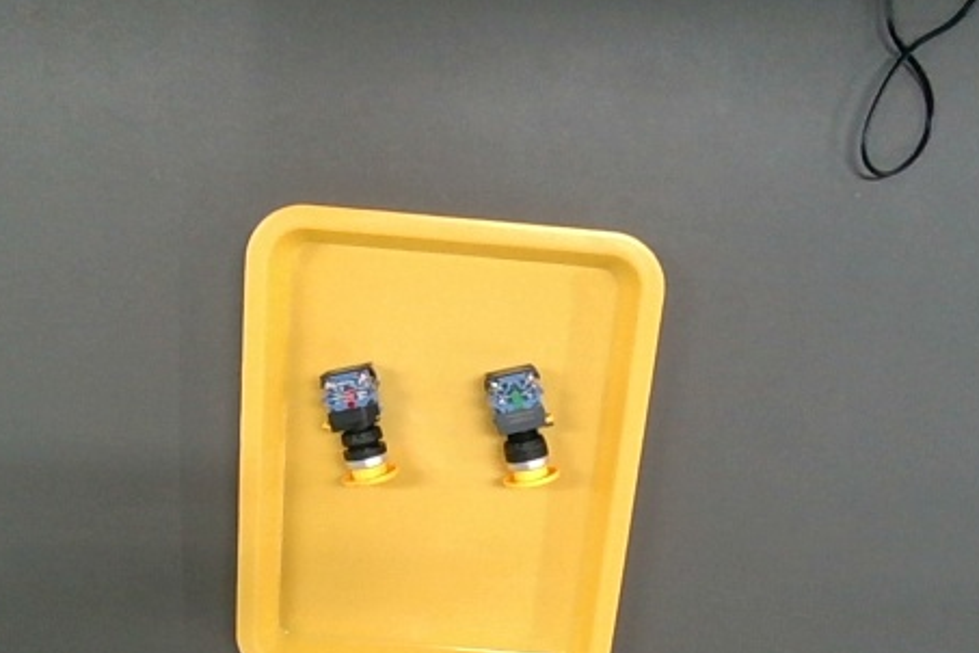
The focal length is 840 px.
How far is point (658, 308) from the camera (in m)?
0.524
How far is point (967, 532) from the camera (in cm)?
58.8
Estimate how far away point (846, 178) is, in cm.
53.0
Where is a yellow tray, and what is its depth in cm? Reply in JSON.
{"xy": [433, 582], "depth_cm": 60.8}
